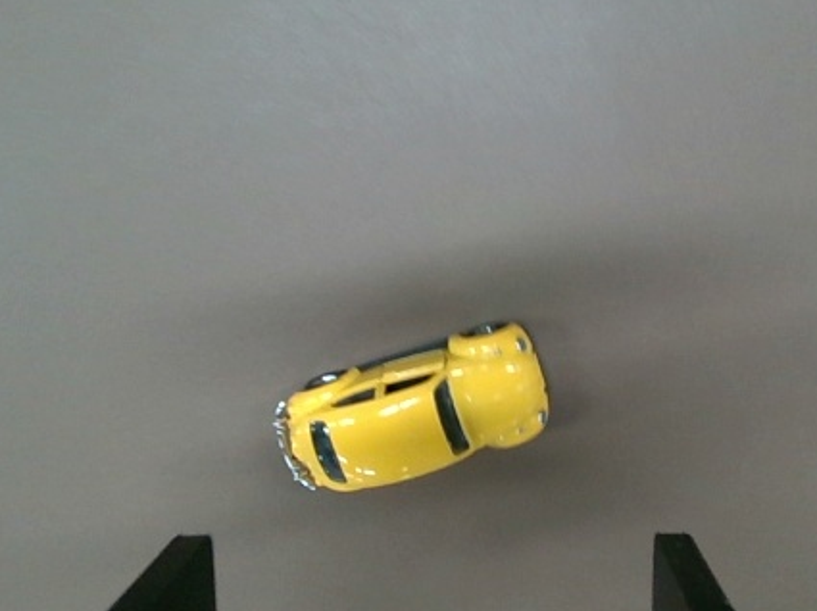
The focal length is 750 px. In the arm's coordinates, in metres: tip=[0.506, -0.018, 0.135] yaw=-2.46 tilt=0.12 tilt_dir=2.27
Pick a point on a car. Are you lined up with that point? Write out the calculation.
Car: pixel (418, 417)
Going straight down, the gripper lands at: (454, 364)
Gap right in the image ≈ -0.014 m
Gap up in the image ≈ -0.017 m
Image right, in the arm's axes = (cos(yaw), sin(yaw)) = (cos(-2.46), sin(-2.46)) = (-0.777, -0.630)
Image up, in the arm's axes = (-sin(yaw), cos(yaw)) = (0.630, -0.777)
Move = gap right × image right + gap up × image up = -0.014 × (-0.777, -0.630) + (-0.017) × (0.630, -0.777) = (0.000, 0.022) m
New position = tip + move = (0.506, -0.018) + (0.000, 0.022) = (0.506, 0.004) m
Distance to move = √(0.000² + 0.022²) = 0.022 m
Lined up (within 0.02 m)? 0.022 ≥ 0.02, so no
